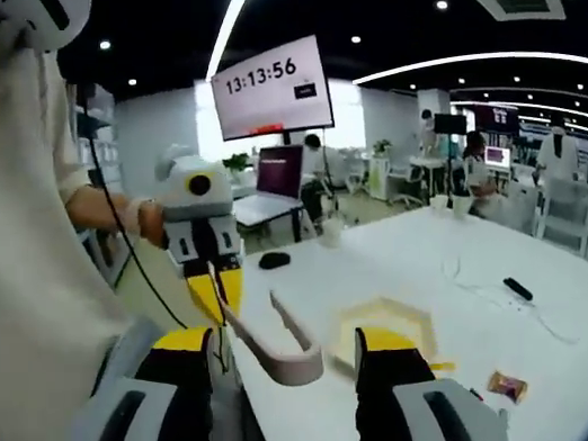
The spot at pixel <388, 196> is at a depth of 151.3 inches.
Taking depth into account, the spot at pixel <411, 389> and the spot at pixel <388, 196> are 162.6 inches apart.
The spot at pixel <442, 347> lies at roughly 13.6 inches from the camera.
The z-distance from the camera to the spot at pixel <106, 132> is 95.4 inches.
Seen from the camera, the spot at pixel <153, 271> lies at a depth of 92.4 inches.
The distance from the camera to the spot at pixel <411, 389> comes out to 2.0 inches.
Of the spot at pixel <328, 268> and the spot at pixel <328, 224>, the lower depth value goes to the spot at pixel <328, 268>.
